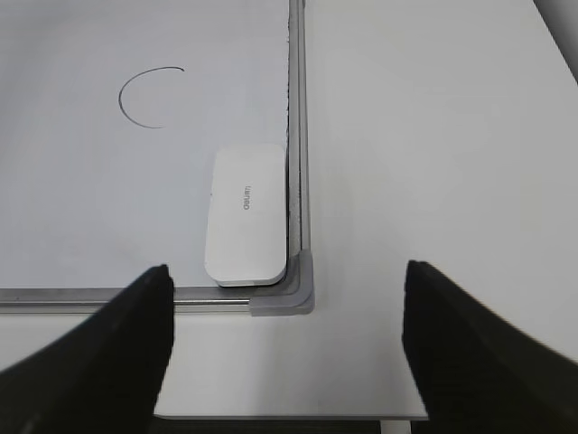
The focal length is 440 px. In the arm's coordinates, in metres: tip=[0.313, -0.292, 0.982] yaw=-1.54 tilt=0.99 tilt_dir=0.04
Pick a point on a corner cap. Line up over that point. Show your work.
Corner cap: at (291, 291)
Spot straight below the gripper: (289, 406)
Offset right in the picture ≈ 0.003 m
Offset up in the picture ≈ 0.076 m
Picture right, in the arm's axes = (cos(yaw), sin(yaw)) = (cos(-1.54), sin(-1.54)) = (0.031, -1.000)
Picture up, in the arm's axes = (-sin(yaw), cos(yaw)) = (1.000, 0.031)
Move = offset right * picture right + offset up * picture up = 0.003 * (0.031, -1.000) + 0.076 * (1.000, 0.031) = (0.076, -0.001) m
Goal = tip + move = (0.313, -0.292) + (0.076, -0.001) = (0.389, -0.293) m
Distance to move = sqrt(0.076^2 + (-0.001)^2) = 0.076 m
Lined up already (within 0.02 m)? 0.076 >= 0.02, so no
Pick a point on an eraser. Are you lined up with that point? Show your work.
Eraser: at (245, 215)
Spot straight below the gripper: (289, 406)
Offset right in the picture ≈ -0.033 m
Offset up in the picture ≈ 0.136 m
Picture right, in the arm's axes = (cos(yaw), sin(yaw)) = (cos(-1.54), sin(-1.54)) = (0.031, -1.000)
Picture up, in the arm's axes = (-sin(yaw), cos(yaw)) = (1.000, 0.031)
Move = offset right * picture right + offset up * picture up = -0.033 * (0.031, -1.000) + 0.136 * (1.000, 0.031) = (0.135, 0.037) m
Goal = tip + move = (0.313, -0.292) + (0.135, 0.037) = (0.448, -0.255) m
Distance to move = sqrt(0.135^2 + 0.037^2) = 0.140 m
Lined up (within 0.02 m)? 0.140 >= 0.02, so no
